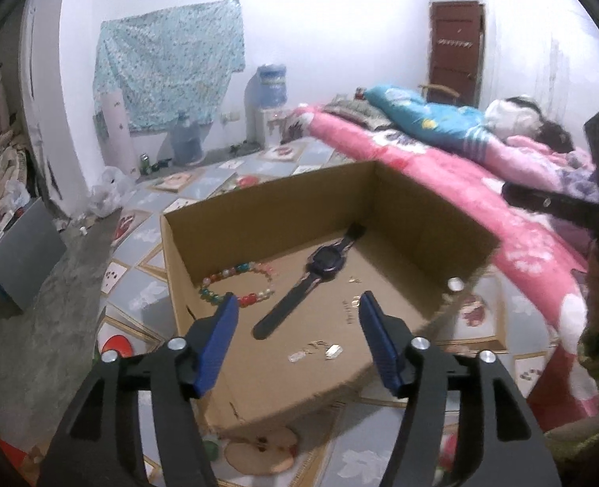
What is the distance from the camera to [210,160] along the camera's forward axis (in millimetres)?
1872

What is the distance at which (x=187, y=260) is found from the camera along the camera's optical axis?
0.882 feet

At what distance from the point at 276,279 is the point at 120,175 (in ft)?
5.987

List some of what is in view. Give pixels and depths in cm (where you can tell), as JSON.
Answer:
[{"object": "bracelet", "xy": [236, 283]}, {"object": "watch", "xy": [311, 280], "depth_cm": 29.6}, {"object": "box", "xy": [281, 198], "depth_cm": 28.3}]

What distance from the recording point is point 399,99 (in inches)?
28.42

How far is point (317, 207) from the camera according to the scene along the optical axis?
318 millimetres

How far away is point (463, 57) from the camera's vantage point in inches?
65.90

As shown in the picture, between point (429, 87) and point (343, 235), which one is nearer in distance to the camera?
point (343, 235)

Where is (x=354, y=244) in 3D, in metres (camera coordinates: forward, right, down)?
(0.351, 0.080, 0.002)

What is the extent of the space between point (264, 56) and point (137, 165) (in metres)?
1.442

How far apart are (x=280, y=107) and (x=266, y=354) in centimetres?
203.5

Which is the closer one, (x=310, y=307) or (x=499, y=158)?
(x=310, y=307)

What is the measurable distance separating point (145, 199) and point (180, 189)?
8.8 cm

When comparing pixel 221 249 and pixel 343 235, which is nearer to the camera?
pixel 221 249

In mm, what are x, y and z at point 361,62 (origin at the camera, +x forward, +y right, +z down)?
(1933, 631, -1838)

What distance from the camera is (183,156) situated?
1.831m

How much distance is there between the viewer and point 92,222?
3.969 ft

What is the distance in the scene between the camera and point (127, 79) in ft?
4.122
